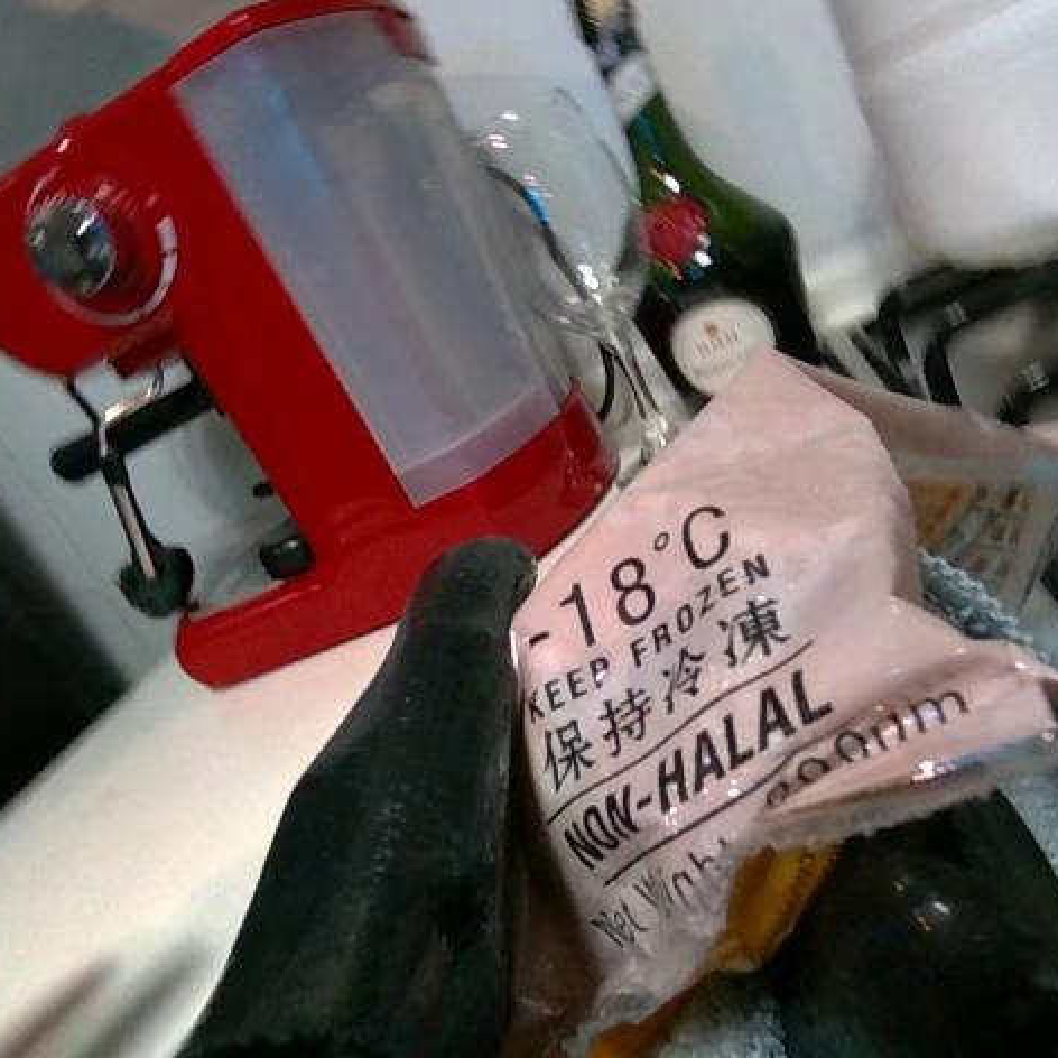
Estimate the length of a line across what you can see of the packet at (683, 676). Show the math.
Actual size ≈ 3.0 cm
Endpoints: (583, 534), (823, 876)
Size in the image = √((823 - 583)² + (876 - 534)²) = 418 px
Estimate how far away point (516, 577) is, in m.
0.081
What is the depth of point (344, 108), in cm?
39.9
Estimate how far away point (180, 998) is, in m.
0.252
